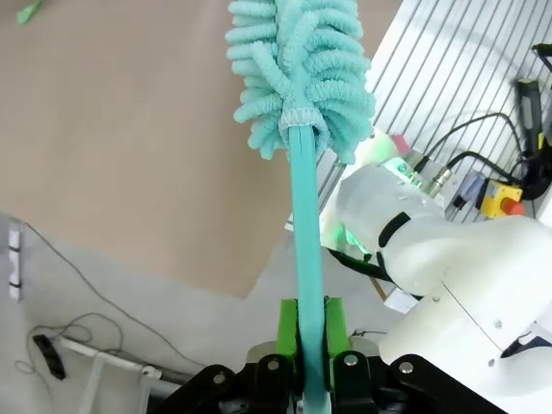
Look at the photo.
Question: Distance, the surface at (x=443, y=217) to the surface at (x=306, y=401) in millimetres?
Answer: 410

Question: Is the camera more than 50 millimetres away from the surface at (x=353, y=107)?
Answer: yes

Question: Report the depth value at the surface at (x=76, y=227). Measure in millimetres.
Answer: 450

Question: how far is it the surface at (x=353, y=107) to the surface at (x=76, y=227)
Measure in millimetres.
Answer: 458

Question: i need the depth for the surface at (x=306, y=401)
Measure in millimetres.
Answer: 115

Question: Measure how far the surface at (x=257, y=337) and the surface at (x=197, y=202) are from each other. Measure in millimetres.
Answer: 1387

Question: Camera distance of the surface at (x=308, y=303) in millimetres?
Answer: 122

Question: Is the camera closer to the surface at (x=257, y=337) than to the surface at (x=197, y=202)?
Answer: no

